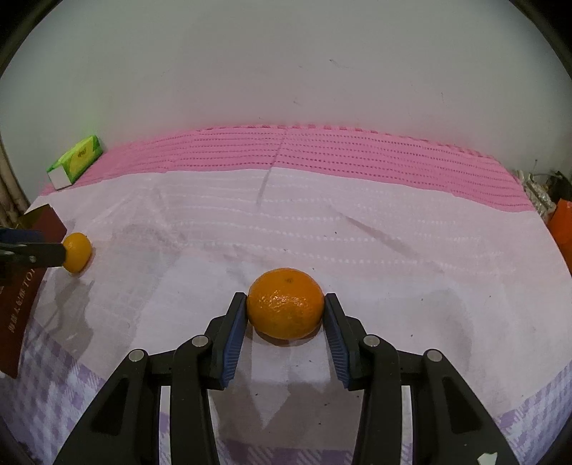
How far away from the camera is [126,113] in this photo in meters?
0.30

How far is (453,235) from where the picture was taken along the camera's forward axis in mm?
162

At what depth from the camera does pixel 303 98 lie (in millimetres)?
287

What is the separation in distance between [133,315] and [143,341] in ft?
0.07

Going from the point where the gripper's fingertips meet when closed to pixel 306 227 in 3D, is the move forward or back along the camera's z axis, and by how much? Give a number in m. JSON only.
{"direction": "forward", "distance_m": 0.041}

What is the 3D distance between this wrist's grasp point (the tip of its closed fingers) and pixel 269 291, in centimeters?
3.4

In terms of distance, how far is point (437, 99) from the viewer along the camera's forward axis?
23.7 centimetres

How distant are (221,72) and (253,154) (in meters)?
0.17

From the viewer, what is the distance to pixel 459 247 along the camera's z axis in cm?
15.2

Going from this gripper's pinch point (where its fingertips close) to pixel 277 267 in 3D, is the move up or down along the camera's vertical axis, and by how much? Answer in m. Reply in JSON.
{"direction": "up", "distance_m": 0.021}

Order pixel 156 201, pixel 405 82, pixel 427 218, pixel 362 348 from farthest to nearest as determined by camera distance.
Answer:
1. pixel 405 82
2. pixel 156 201
3. pixel 427 218
4. pixel 362 348

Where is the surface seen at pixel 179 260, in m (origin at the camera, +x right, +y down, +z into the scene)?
(-0.079, 0.013, 0.153)

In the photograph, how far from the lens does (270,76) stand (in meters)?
0.27

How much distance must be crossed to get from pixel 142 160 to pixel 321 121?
0.30 metres

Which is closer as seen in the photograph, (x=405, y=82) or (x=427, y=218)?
(x=427, y=218)

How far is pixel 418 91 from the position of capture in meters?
0.24

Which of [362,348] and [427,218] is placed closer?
[362,348]

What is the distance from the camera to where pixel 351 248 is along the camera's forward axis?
0.510 ft

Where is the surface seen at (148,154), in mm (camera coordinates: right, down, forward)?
(-230, -149, 299)

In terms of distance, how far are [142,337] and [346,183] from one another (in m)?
0.22

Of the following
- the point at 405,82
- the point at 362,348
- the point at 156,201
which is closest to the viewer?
the point at 362,348

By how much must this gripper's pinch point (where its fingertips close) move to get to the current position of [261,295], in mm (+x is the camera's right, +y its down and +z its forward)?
(-12, -12, -29)

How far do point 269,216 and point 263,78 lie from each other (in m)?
0.25

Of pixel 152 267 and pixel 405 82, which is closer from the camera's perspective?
pixel 152 267

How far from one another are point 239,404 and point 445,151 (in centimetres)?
40.6

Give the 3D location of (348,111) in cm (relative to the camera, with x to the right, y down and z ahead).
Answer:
(10.0, -20.6, 29.1)

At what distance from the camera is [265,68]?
0.838 ft
